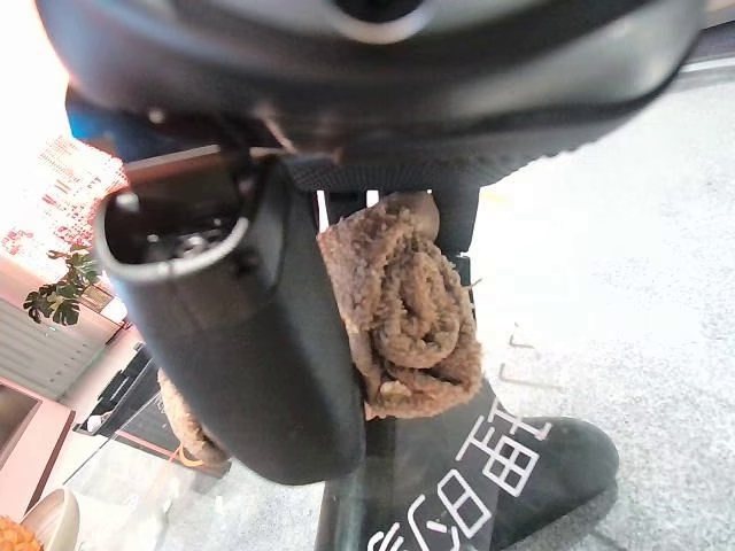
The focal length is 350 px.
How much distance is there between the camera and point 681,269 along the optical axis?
0.467 meters

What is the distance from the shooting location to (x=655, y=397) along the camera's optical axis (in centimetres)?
38.3

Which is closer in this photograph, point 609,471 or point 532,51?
point 532,51

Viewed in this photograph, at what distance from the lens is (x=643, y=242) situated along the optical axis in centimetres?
53.2

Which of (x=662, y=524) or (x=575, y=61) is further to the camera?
(x=662, y=524)

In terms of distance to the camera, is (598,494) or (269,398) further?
(598,494)

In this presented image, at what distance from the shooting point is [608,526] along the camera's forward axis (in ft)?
1.104

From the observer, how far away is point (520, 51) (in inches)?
1.86

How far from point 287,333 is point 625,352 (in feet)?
1.689

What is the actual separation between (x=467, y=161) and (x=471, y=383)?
53 mm

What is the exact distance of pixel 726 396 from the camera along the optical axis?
344 millimetres

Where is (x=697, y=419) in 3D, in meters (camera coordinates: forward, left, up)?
(0.347, -0.341, -0.138)

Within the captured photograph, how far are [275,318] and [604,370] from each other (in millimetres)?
507

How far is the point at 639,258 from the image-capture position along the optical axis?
51.8 centimetres

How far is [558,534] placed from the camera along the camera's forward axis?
356 millimetres

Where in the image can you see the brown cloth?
(402, 316)

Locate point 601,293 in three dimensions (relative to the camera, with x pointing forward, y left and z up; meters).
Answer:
(0.518, -0.355, -0.013)

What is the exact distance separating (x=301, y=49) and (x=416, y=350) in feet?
0.204
